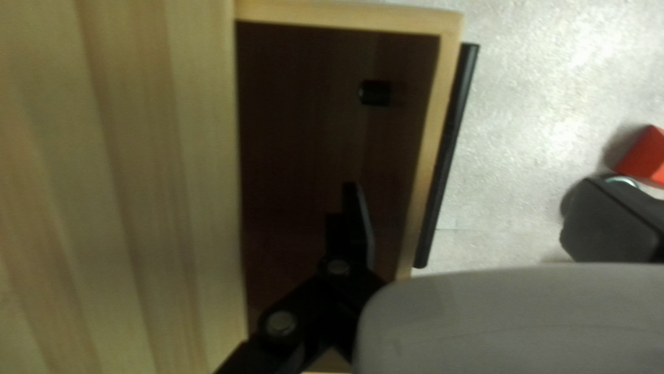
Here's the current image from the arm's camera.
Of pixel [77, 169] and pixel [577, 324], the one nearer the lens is pixel [577, 324].
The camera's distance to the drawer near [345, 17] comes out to 10.5 cm.
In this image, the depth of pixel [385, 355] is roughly 6.9 cm.
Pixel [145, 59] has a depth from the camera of 9.4 cm.
